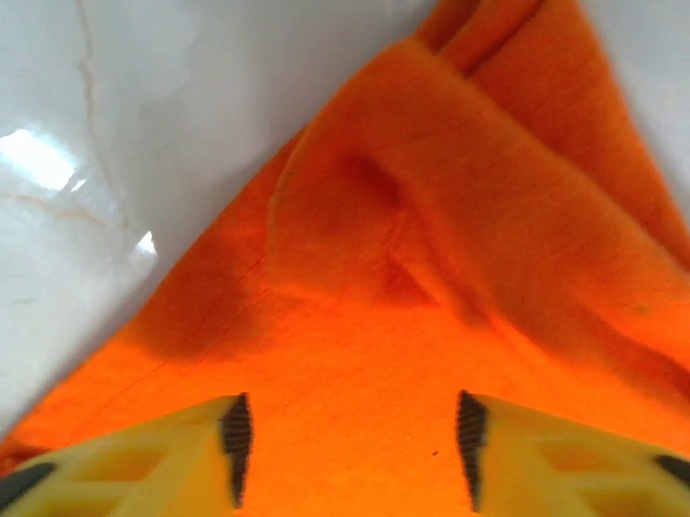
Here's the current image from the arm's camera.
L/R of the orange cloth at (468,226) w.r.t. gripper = right
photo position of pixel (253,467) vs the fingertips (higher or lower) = lower
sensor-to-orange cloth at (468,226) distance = 9.2cm
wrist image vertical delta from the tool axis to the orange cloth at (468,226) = up 3.8cm
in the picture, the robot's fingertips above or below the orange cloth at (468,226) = below
